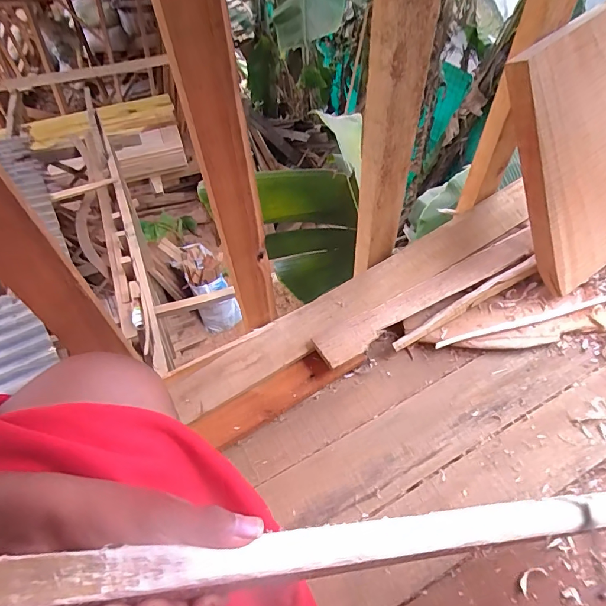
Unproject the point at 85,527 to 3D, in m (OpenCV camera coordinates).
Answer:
(-0.129, 0.133, 0.242)

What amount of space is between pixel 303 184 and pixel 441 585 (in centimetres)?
65.7

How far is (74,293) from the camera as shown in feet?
1.337

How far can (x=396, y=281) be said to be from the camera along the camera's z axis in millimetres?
599

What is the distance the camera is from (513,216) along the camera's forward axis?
653 millimetres

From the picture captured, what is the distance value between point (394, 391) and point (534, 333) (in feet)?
0.697

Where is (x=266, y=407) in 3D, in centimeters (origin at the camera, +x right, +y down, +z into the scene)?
(-4.7, 13.4, 53.2)

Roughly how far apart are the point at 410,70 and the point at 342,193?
403 millimetres

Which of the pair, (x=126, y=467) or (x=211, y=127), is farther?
(x=211, y=127)

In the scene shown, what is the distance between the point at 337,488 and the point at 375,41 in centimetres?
49.1

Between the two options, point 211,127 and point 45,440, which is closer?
point 45,440

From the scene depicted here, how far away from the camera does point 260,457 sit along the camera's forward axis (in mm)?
528

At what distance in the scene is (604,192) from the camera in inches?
22.55

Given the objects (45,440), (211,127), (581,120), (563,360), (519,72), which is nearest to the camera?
(45,440)

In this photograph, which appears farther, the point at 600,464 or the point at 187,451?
the point at 600,464

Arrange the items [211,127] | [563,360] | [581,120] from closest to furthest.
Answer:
1. [211,127]
2. [581,120]
3. [563,360]

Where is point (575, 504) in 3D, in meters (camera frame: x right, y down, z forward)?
(0.243, 0.180, 0.381)

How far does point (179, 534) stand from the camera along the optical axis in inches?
9.81

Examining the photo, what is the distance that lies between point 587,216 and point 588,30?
0.734 feet

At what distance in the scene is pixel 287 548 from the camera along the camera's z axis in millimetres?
272

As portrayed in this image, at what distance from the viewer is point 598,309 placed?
60.0cm

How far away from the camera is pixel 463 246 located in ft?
2.062

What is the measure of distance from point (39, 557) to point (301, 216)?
2.542 feet
